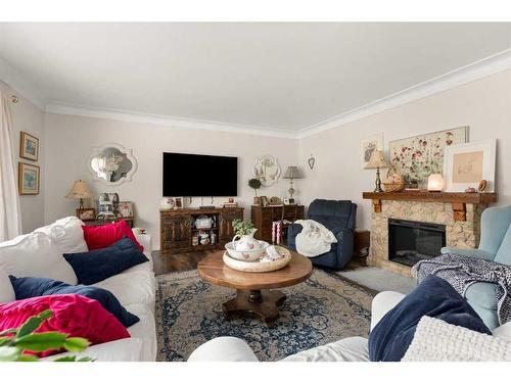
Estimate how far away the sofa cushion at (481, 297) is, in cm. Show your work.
Edges: (464, 295), (497, 295)
Real size ≈ 20.9 cm
Size in pixels = 497 − 464 = 33 px
Focal length ≈ 240 px
Depth = focal length × real size / size in pixels = 240 × 20.9 / 33 = 152.0 cm
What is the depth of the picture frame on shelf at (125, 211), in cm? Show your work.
Edges: (126, 201), (126, 218)
Real size ≈ 28.0 cm
Size in pixels = 218 − 201 = 17 px
Depth = focal length × real size / size in pixels = 240 × 28.0 / 17 = 395.3 cm
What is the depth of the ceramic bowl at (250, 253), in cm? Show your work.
Edges: (224, 247), (268, 244)
Real size ≈ 36.7 cm
Size in pixels = √((268 − 224)² + (247 − 244)²) = 44 px
Depth = focal length × real size / size in pixels = 240 × 36.7 / 44 = 200.2 cm
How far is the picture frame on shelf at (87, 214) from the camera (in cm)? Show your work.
Edges: (76, 214), (96, 214)
Real size ≈ 29.3 cm
Size in pixels = 96 − 76 = 20 px
Depth = focal length × real size / size in pixels = 240 × 29.3 / 20 = 351.6 cm
